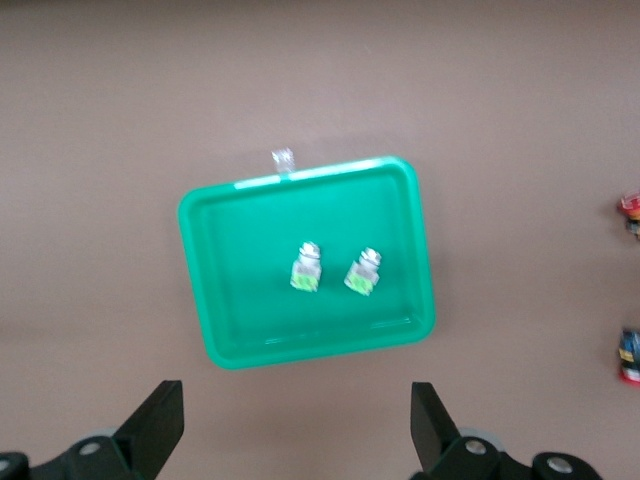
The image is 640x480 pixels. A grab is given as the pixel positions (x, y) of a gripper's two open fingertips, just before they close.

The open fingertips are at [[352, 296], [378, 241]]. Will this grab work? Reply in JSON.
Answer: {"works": true}

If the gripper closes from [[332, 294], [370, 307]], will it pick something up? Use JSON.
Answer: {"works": false, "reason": "misses"}

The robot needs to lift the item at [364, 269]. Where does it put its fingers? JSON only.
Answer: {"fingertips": [[347, 259], [381, 278]]}

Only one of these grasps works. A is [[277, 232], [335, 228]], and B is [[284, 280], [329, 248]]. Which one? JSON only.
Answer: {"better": "B", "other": "misses"}

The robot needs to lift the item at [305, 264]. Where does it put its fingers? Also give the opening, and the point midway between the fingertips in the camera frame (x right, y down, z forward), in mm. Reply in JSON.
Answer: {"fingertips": [[289, 259], [327, 269]], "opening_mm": 57, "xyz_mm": [-21, 29, 561]}

